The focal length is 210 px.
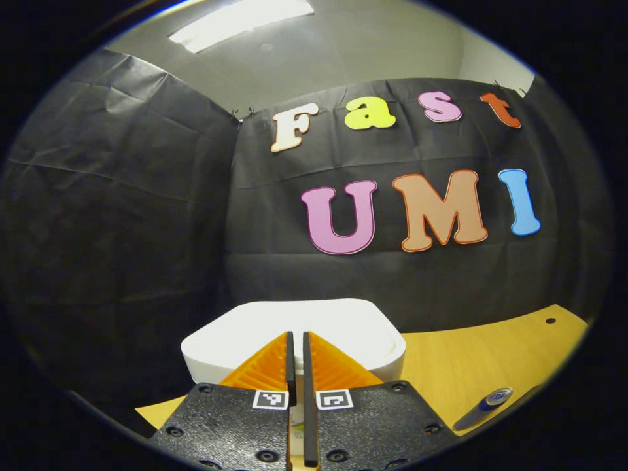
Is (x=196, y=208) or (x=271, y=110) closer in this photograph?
(x=196, y=208)

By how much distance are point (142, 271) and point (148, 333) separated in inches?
9.69

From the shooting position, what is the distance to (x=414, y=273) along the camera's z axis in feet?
2.330

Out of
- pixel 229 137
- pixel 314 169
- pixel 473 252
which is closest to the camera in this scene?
pixel 473 252

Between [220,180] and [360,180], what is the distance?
672 mm

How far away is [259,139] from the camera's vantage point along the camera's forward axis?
102.5 cm

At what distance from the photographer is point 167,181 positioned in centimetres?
60.9

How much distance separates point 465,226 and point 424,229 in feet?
0.570

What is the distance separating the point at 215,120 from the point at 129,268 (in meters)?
0.915

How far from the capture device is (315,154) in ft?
2.925

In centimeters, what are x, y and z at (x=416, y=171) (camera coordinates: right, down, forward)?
(40.7, -28.3, 71.3)

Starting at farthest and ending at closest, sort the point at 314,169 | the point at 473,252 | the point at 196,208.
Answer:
the point at 314,169 → the point at 196,208 → the point at 473,252

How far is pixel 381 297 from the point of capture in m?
0.751

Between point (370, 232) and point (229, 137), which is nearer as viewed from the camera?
point (370, 232)

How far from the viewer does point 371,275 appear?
2.533 feet

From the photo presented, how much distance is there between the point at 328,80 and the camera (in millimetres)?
1314

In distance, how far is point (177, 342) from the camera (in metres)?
0.564

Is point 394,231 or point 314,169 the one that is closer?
point 394,231

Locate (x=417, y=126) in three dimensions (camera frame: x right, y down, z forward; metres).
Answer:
(0.460, -0.534, 0.704)

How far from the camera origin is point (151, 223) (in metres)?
0.541

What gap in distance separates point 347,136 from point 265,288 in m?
0.876

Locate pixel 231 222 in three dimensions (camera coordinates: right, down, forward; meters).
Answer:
(-0.420, -0.075, 0.994)

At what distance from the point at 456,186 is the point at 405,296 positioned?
0.516 metres
